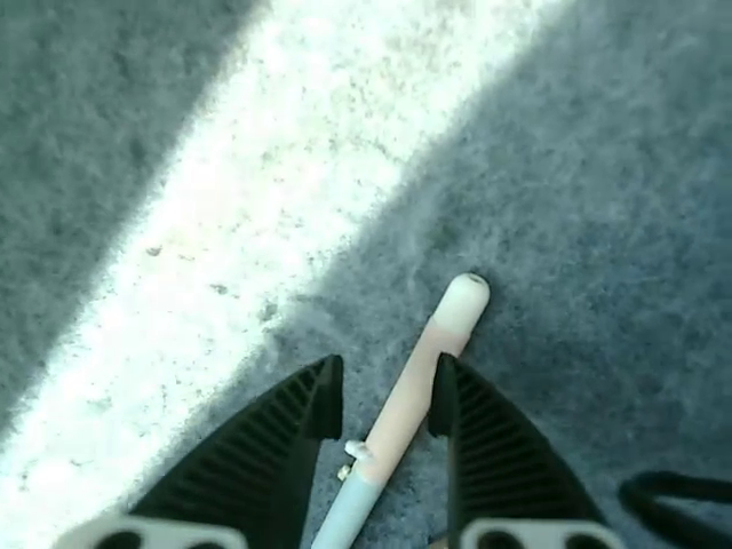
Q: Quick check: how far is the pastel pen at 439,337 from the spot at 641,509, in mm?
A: 92
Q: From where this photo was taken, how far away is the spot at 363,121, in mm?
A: 131
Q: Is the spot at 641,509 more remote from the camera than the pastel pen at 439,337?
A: Yes
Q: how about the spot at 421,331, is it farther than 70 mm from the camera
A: Yes
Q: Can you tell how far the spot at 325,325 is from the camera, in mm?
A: 152
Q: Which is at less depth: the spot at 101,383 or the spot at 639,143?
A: spot at 639,143
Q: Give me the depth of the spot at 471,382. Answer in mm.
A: 117
